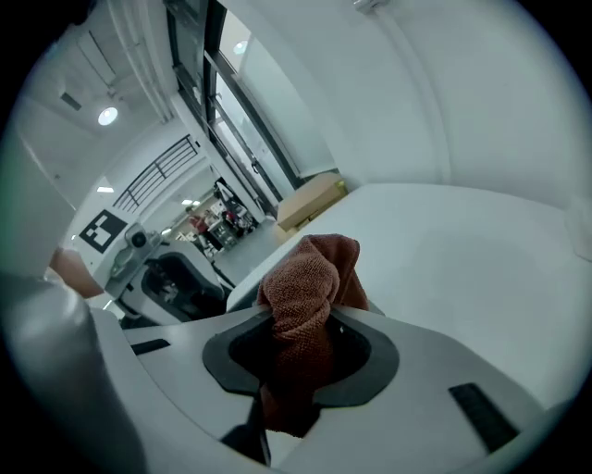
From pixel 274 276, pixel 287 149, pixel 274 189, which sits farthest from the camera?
pixel 274 189

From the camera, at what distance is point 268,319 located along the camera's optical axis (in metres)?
0.074

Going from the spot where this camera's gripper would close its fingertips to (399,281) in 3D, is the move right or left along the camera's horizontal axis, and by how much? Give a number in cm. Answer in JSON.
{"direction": "right", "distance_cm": 15.2}

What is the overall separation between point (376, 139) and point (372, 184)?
15.1 cm

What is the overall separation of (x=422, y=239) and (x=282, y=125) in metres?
1.323

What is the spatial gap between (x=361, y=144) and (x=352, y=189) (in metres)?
0.183

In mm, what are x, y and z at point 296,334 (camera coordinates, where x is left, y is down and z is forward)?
(2, 55, 67)

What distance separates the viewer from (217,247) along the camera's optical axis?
11.311 ft

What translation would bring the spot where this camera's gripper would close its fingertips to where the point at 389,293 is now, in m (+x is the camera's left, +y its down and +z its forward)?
(-0.135, 0.031, 0.064)

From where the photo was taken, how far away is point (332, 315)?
0.252ft

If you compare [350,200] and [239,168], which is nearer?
[350,200]

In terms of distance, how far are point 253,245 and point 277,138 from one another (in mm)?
2170

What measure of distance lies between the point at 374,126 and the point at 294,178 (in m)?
1.146

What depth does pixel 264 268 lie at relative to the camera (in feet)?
1.302

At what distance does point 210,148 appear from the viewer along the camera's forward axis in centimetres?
282.3

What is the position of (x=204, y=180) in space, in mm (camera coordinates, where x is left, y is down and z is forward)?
(2959, -1703, 3698)

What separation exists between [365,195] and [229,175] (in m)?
3.663

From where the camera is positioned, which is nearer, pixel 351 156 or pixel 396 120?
pixel 396 120

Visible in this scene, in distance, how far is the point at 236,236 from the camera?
3599 millimetres

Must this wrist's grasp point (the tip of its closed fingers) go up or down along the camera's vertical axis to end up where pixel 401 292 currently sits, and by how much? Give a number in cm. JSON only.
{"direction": "down", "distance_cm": 2.7}

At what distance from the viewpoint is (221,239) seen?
3.394 m

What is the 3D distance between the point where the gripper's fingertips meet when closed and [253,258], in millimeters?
2513

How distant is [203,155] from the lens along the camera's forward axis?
11.261 feet

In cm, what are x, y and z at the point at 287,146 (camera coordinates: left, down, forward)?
(12.3, -84.3, 120.7)

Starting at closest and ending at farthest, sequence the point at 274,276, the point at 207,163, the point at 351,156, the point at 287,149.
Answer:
the point at 274,276 → the point at 351,156 → the point at 287,149 → the point at 207,163

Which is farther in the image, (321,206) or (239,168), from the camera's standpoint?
(239,168)

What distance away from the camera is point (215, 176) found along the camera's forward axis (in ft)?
12.324
